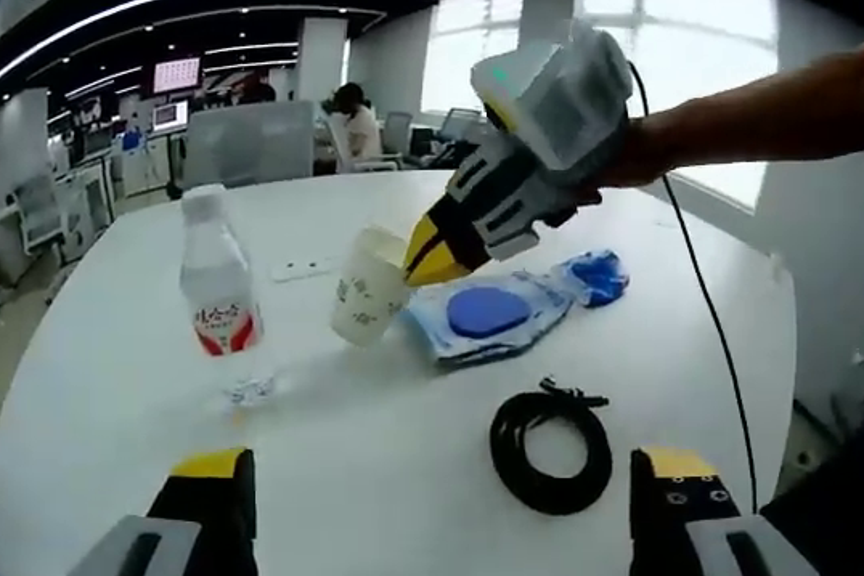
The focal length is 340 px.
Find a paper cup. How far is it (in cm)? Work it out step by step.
Position in the image: (368, 291)
Opposite edges: (341, 277), (408, 298)
Span in pixels = √((408 - 341)² + (298 - 277)²) = 70 px
Physical span ≈ 6.3 cm
Distance = focal length × physical span / span in pixels = 340 × 6.3 / 70 = 30.6 cm
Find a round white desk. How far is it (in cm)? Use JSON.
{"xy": [363, 530], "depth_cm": 18.0}
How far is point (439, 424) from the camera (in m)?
0.26
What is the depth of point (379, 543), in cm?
17.4
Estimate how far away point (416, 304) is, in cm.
38.2
